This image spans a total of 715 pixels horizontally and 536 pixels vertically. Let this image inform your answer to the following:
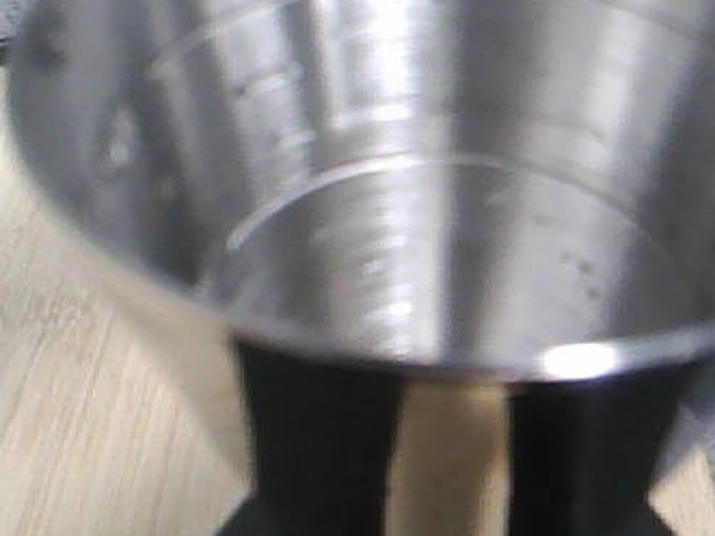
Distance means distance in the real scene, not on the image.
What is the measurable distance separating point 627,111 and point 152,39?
0.042 metres

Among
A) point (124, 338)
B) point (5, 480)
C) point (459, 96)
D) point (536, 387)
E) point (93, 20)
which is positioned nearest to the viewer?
point (536, 387)

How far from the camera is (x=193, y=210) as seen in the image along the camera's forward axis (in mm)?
91

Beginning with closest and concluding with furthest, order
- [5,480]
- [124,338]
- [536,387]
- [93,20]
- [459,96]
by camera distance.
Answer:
[536,387]
[93,20]
[459,96]
[5,480]
[124,338]

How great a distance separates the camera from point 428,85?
0.324 feet

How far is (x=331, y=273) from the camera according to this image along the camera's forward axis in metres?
0.112

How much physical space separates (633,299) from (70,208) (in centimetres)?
6.0

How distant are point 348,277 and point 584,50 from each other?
0.036 m

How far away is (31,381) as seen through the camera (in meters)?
0.207

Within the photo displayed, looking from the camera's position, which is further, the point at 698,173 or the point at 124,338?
the point at 124,338

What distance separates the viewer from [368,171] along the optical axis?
105 millimetres

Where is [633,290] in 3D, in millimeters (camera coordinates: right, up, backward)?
(27, -2, -104)

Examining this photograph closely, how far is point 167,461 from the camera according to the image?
0.195m

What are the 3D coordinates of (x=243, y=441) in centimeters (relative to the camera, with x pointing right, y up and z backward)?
(-0.6, -1.0, -6.2)

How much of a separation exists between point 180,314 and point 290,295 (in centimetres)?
5.9

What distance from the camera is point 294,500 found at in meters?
0.065

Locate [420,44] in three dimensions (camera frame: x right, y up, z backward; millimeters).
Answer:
(6, 20, -96)

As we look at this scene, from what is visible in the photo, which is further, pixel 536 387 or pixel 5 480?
pixel 5 480

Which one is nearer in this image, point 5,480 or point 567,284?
point 567,284

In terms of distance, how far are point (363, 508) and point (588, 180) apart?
0.166ft

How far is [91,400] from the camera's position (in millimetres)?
204

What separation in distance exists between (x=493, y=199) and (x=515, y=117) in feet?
0.034

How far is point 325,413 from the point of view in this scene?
2.08 inches
